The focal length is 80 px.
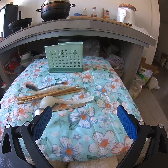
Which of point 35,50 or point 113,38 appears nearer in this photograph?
point 113,38

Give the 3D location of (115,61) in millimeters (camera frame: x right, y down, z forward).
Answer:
(297, -215, 702)

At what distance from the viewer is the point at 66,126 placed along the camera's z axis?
0.573 feet

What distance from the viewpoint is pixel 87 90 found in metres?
0.285

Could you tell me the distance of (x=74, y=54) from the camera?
1.108 feet

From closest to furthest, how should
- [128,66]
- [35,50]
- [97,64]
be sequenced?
1. [97,64]
2. [128,66]
3. [35,50]

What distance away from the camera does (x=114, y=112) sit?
0.221 metres

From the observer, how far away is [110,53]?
28.36 inches

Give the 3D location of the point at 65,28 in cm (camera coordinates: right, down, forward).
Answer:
(-11.3, -33.4, 38.2)

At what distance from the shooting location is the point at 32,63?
19.30 inches

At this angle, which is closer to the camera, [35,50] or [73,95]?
[73,95]

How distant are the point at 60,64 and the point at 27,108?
252 mm

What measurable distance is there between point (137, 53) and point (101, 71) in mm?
443

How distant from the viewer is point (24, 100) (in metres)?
0.219

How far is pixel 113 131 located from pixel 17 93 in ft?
1.216

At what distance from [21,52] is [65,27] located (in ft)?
2.955

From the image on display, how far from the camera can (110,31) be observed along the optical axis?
15.86 inches
